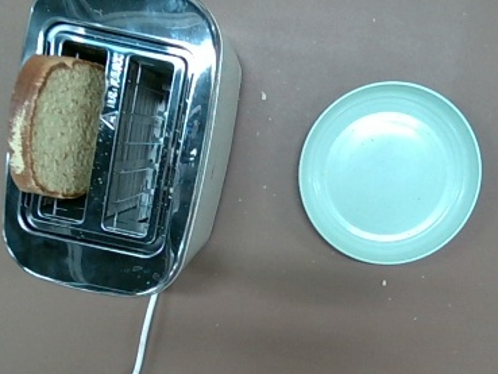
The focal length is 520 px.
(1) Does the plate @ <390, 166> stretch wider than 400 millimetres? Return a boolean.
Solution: false
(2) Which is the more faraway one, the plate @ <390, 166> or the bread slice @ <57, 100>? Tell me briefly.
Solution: The plate lies farther out.
